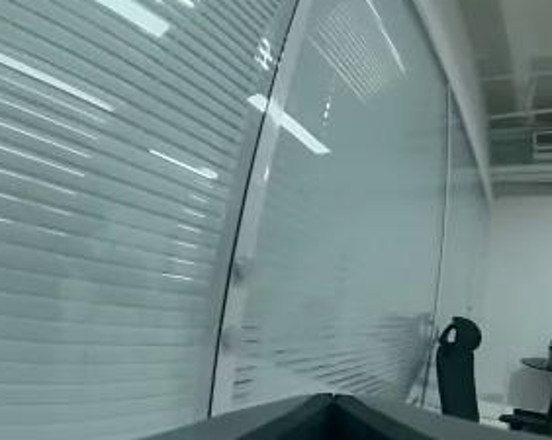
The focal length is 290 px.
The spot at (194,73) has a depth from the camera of thirty-nine centimetres.
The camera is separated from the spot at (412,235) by ninety-five centimetres.
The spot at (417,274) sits one hundred centimetres from the camera.
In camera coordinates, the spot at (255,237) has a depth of forty-three centimetres.
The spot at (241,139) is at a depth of forty-five centimetres.
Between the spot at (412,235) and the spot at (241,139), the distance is seventy-four centimetres.
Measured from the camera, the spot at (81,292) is twenty-nine centimetres away.
